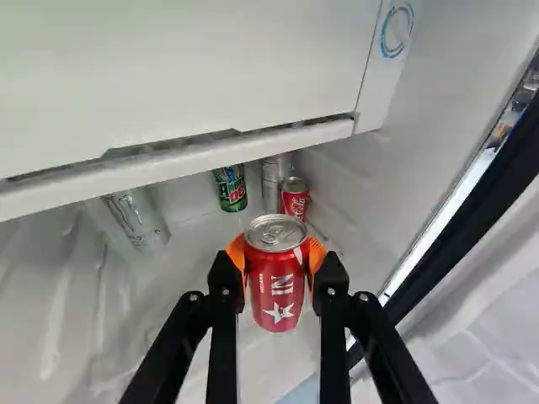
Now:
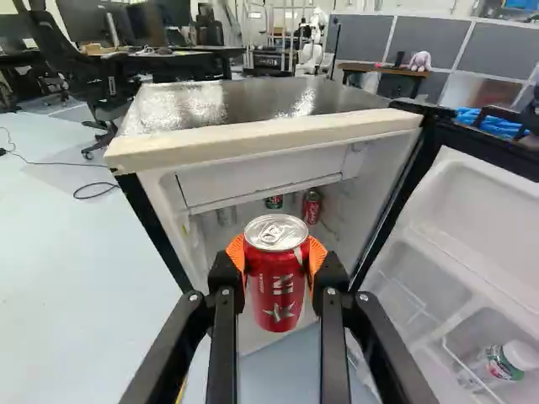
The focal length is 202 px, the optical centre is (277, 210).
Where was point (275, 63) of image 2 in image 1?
hidden
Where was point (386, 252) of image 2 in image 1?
[495, 295]
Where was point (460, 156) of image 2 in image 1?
out of view
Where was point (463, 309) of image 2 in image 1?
out of view
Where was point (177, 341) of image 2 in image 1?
on the gripper
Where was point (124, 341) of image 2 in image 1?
out of view
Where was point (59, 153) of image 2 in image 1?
out of view
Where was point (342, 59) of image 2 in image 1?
hidden
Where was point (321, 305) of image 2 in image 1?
on the gripper
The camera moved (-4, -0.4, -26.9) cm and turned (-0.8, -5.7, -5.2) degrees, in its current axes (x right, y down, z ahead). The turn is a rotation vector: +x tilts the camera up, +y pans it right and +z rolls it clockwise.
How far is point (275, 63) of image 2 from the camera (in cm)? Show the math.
In image 1: hidden, so can't triangulate
Depth ≈ 554.7 cm
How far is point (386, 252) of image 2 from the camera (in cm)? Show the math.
In image 1: (495, 295)
Lens distortion: too large to triangulate
Depth ≈ 40.8 cm
